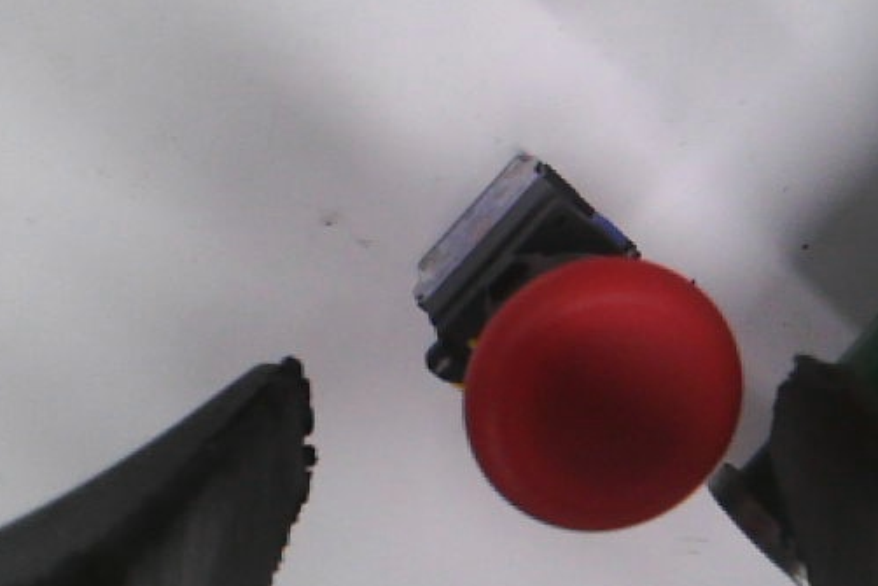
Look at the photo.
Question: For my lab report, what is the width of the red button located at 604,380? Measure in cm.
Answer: Something like 3.8 cm.

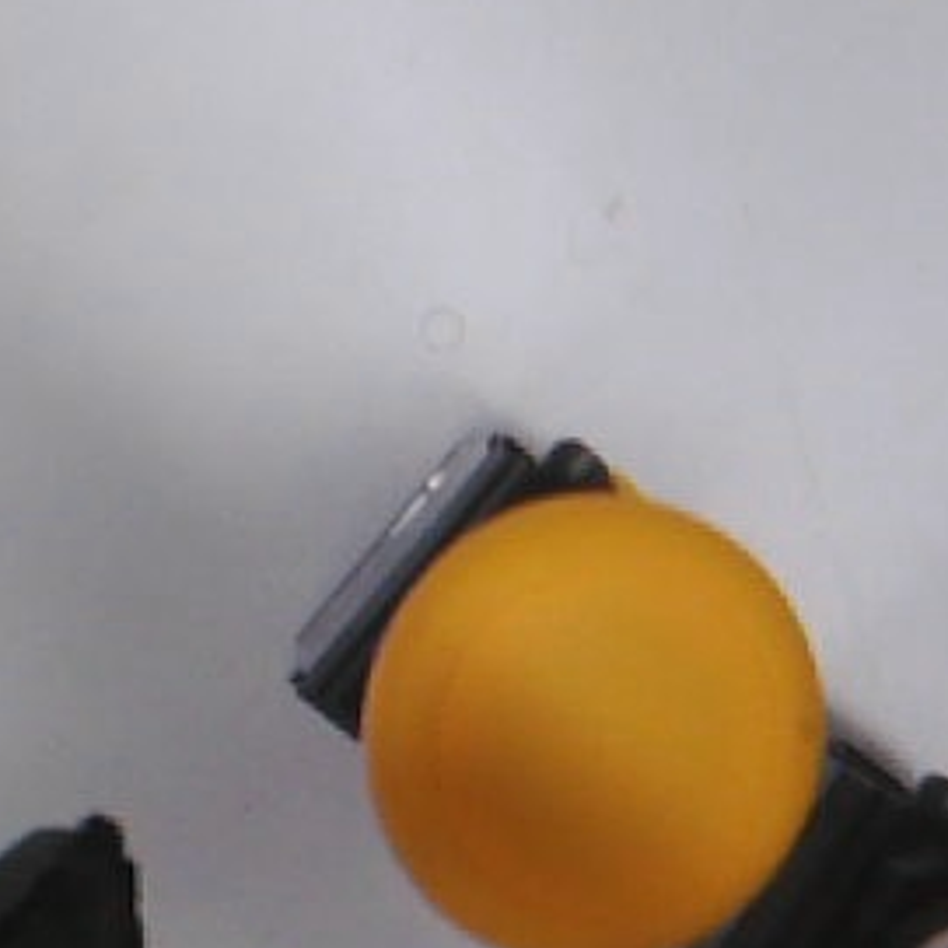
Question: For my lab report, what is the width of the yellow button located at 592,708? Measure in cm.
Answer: Something like 3.8 cm.

